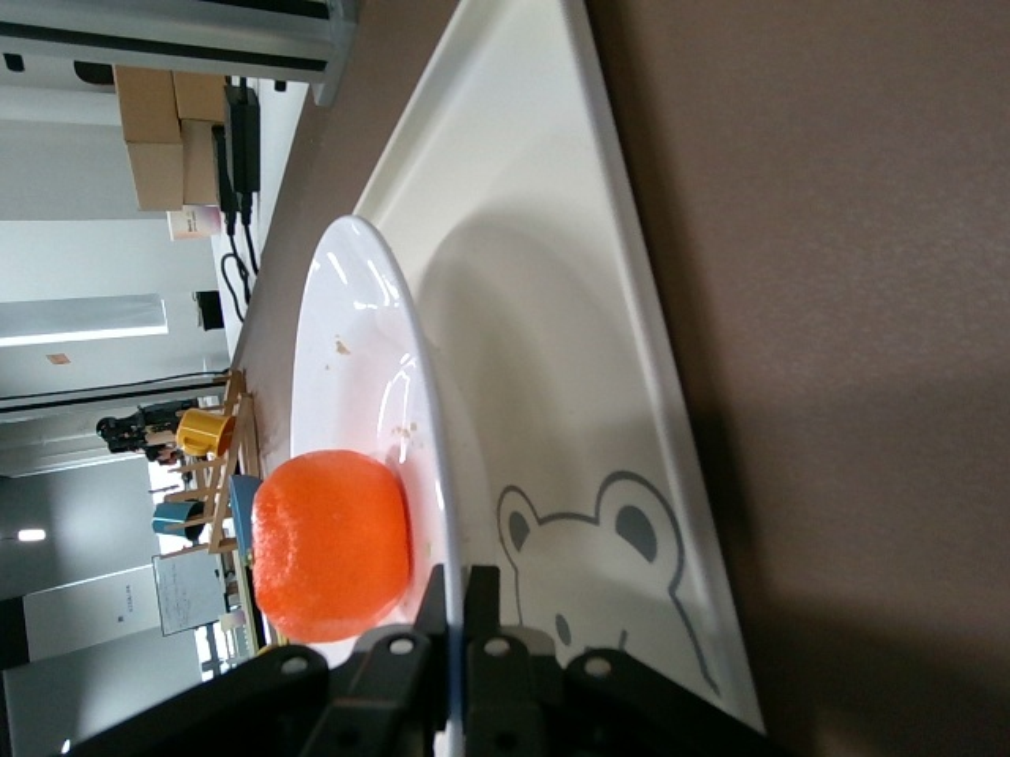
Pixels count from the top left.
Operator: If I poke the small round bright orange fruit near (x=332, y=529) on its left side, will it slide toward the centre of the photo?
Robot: yes
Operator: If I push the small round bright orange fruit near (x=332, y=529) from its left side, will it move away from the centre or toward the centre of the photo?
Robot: toward the centre
